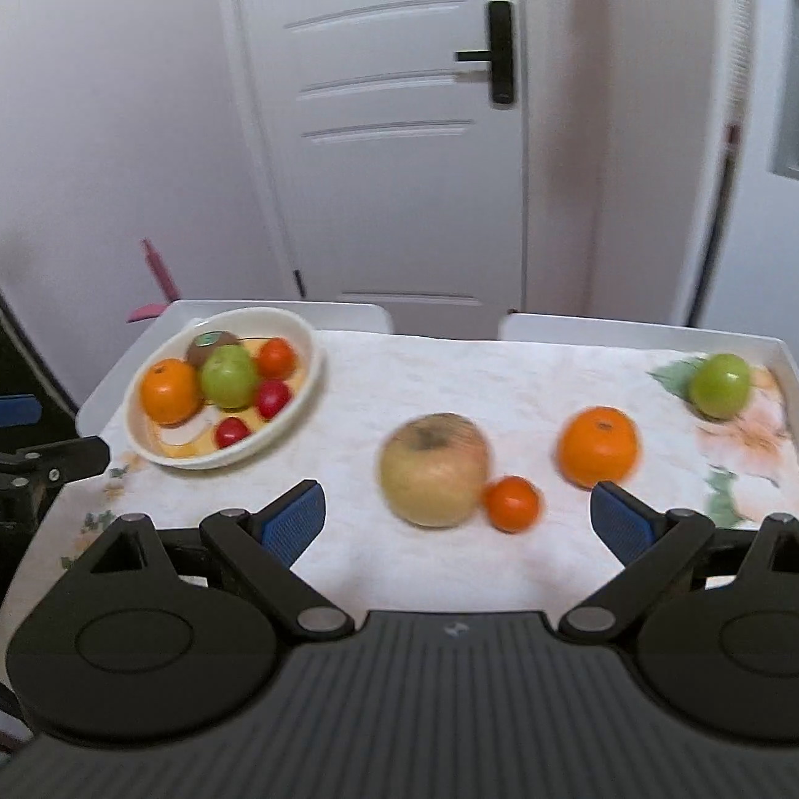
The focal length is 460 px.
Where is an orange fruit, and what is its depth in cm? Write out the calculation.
Location: (600, 439)
Edges: (579, 486), (617, 410)
Size in the image = √((617 - 579)² + (486 - 410)²) = 85 px
Physical size ≈ 5.6 cm
Depth = focal length · physical size / size in the image = 460 · 5.6 / 85 = 30.3 cm
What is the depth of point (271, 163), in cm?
118.7
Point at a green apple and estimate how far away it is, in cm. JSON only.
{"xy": [228, 375], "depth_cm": 34.0}
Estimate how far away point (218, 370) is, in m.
0.339
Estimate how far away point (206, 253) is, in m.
1.079
